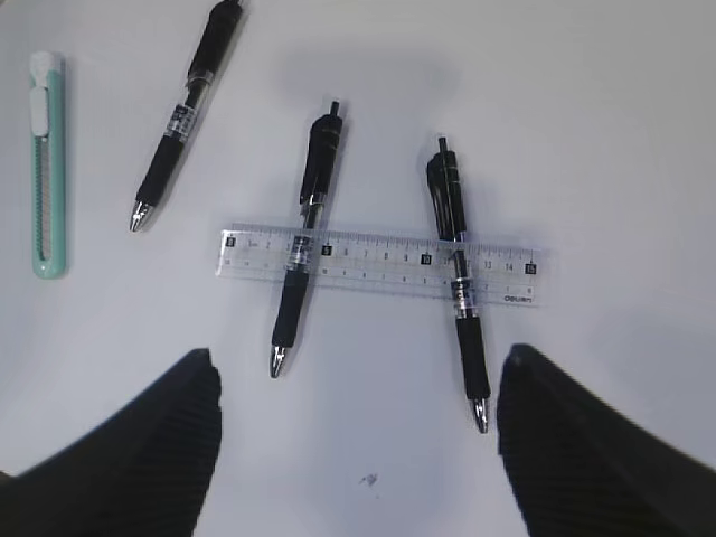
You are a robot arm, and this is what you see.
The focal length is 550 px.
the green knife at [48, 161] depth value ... 30.2 centimeters.
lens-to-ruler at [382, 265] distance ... 27.2 centimeters.
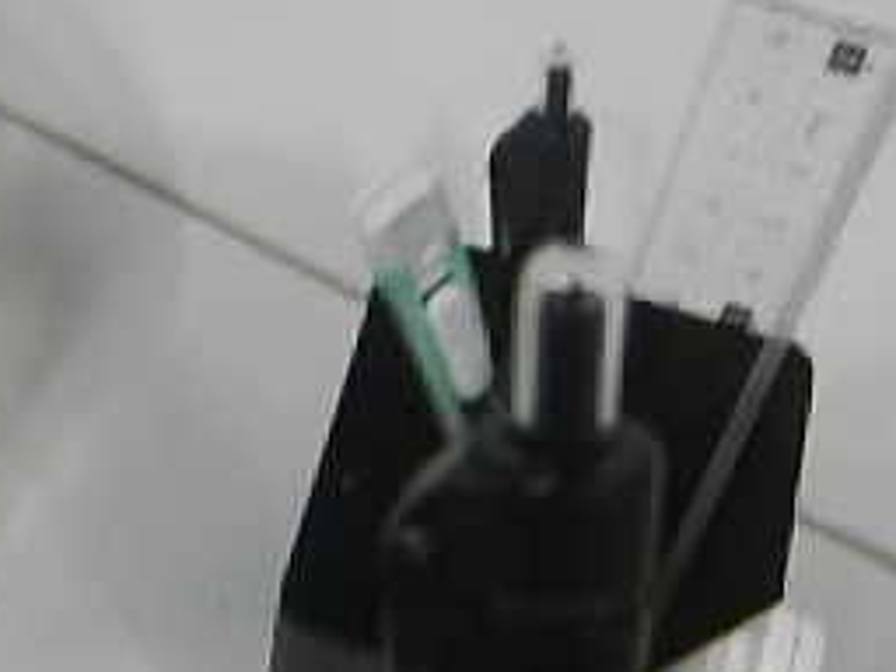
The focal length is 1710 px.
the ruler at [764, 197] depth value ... 27.0 centimeters.
